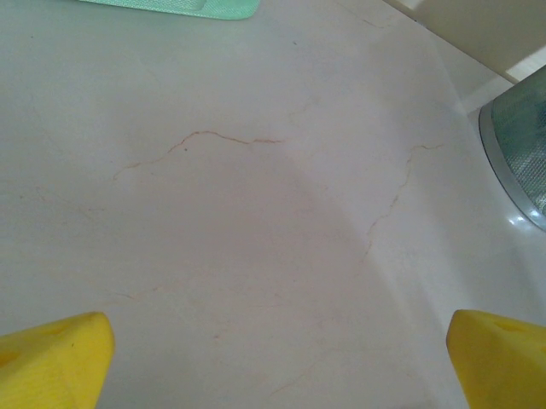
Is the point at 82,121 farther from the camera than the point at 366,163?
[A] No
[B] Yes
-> A
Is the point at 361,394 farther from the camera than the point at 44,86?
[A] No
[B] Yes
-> B
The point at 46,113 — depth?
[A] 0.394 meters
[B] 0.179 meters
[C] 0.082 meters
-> B
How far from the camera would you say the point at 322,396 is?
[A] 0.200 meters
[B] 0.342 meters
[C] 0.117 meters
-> A
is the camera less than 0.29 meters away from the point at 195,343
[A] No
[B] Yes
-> B
